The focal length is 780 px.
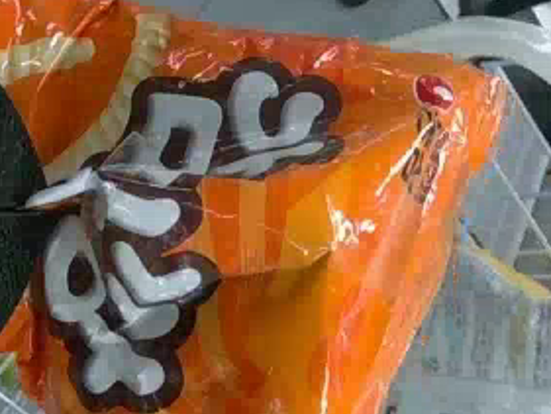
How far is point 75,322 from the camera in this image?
18.0 cm

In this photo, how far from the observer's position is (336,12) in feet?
6.47

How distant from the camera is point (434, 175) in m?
0.20

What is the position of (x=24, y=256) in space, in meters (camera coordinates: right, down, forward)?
(-0.054, 0.011, 0.167)

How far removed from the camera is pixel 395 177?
0.19 meters

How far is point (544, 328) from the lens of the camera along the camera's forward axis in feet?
1.30

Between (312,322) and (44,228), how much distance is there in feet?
0.20

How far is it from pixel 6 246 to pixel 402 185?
9.2cm

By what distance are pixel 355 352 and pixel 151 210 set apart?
0.06m

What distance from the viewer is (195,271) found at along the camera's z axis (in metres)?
0.17

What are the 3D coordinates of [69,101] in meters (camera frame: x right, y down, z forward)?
(-0.055, -0.029, 0.211)

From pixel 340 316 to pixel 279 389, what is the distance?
21mm

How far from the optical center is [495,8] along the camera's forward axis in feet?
7.75

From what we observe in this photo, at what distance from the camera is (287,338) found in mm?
166

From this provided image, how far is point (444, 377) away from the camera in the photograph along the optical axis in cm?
42.1

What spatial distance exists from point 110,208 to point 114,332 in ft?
0.10

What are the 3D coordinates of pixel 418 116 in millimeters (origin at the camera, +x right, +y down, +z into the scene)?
(37, -23, 199)
